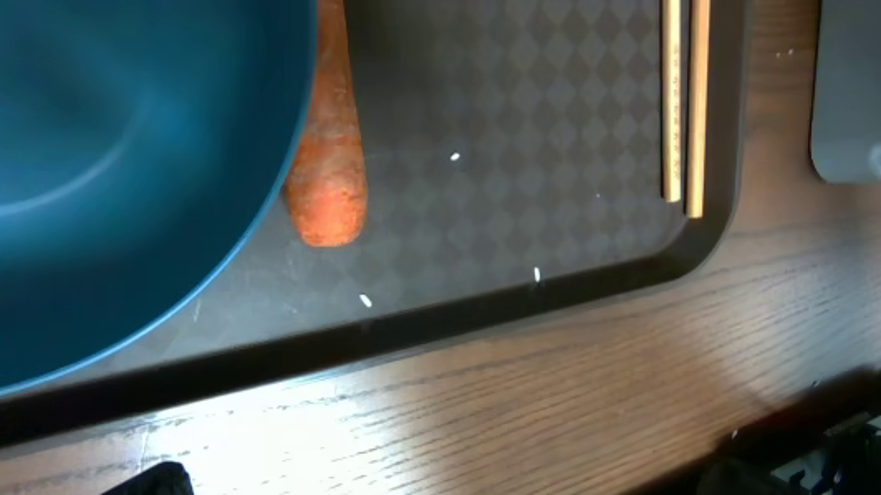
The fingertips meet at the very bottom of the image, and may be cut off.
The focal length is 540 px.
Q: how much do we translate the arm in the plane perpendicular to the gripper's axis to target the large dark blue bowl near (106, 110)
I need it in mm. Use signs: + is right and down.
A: -106, -52
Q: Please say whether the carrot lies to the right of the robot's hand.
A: No
